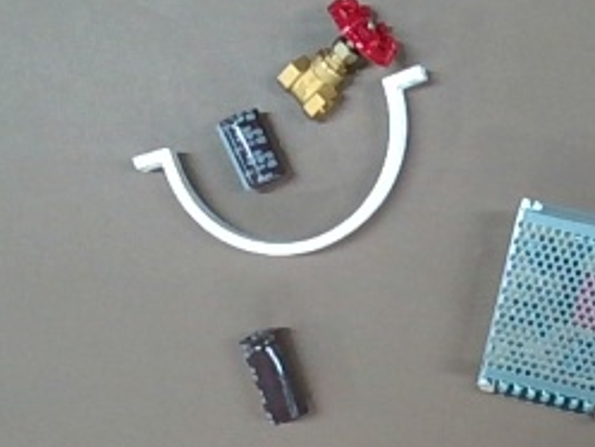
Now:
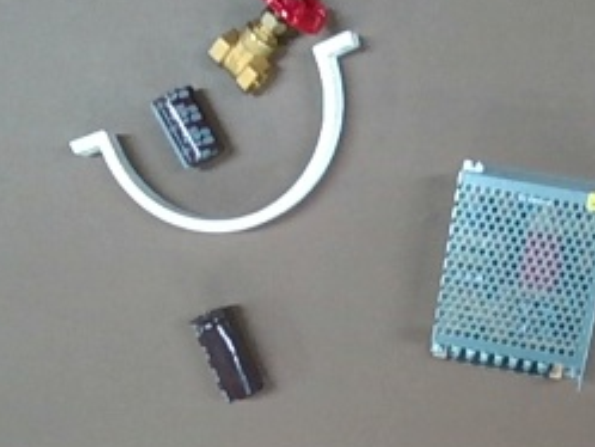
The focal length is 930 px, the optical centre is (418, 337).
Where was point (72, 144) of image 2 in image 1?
[134, 160]
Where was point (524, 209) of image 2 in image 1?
[583, 250]
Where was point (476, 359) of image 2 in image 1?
[523, 395]
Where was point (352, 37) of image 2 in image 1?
[421, 71]
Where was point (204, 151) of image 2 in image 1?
[266, 174]
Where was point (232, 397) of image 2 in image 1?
[277, 420]
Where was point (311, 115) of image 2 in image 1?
[374, 145]
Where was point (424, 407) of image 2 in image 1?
[466, 439]
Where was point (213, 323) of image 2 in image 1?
[263, 345]
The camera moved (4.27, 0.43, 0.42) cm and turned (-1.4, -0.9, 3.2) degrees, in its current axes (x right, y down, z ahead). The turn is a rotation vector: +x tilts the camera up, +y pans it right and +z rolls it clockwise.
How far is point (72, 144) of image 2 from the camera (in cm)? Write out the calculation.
Same point in image 1: (134, 160)
Lens distortion: small
With the camera's turn undone = (134, 160) rotated by (1.4, 0.9, -3.2) degrees = (139, 153)
Disparity in x = 139 - 72 = 67 px
Pixels from centre = 139 - 418 = -279 px
Depth = (focal length * move right - pixels from centre * move ahead) / disparity = (930 * 4.27 - (-279) * 0.42) / 67 = (3971.1 - (-117.18)) / 67 = 4088.28 / 67 = 61.0 cm
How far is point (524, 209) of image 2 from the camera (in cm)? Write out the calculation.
Same point in image 1: (583, 250)
Lens distortion: small
With the camera's turn undone = (583, 250) rotated by (1.4, 0.9, -3.2) degrees = (593, 217)
Disparity in x = 593 - 524 = 69 px
Pixels from centre = 593 - 418 = 175 px
Depth = (focal length * move right - pixels from centre * move ahead) / disparity = (930 * 4.27 - 175 * 0.42) / 69 = (3971.1 - 73.5) / 69 = 3897.6 / 69 = 56.5 cm
